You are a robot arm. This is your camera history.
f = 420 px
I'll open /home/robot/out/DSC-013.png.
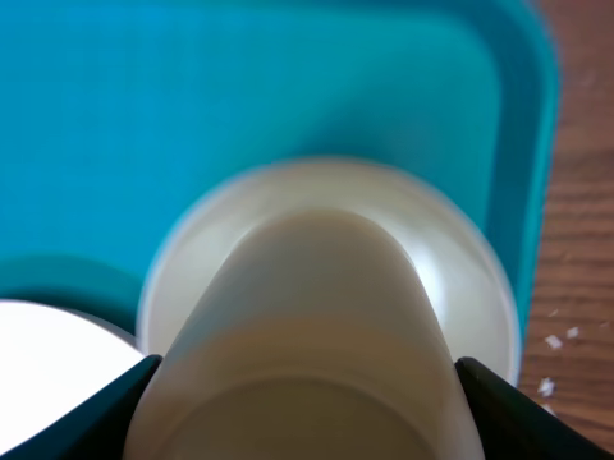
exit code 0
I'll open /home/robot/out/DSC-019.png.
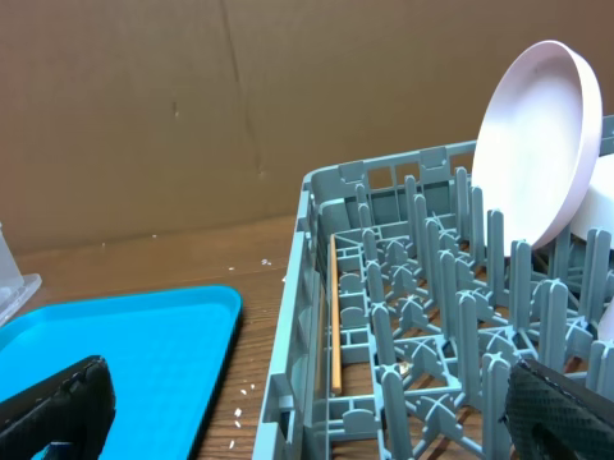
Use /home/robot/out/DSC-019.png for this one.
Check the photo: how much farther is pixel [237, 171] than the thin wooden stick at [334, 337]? 287 mm more distance.
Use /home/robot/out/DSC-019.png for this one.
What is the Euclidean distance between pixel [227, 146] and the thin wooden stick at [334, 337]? That's roughly 370 mm.
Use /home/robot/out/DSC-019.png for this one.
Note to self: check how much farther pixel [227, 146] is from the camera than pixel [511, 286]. By about 306 mm.
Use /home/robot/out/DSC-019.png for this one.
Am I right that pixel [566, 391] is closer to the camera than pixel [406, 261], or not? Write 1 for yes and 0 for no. 1
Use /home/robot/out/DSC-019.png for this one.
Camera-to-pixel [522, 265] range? It's roughly 285 mm from the lens.
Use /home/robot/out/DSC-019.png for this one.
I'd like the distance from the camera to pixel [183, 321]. The camera is 450 mm from pixel [183, 321].
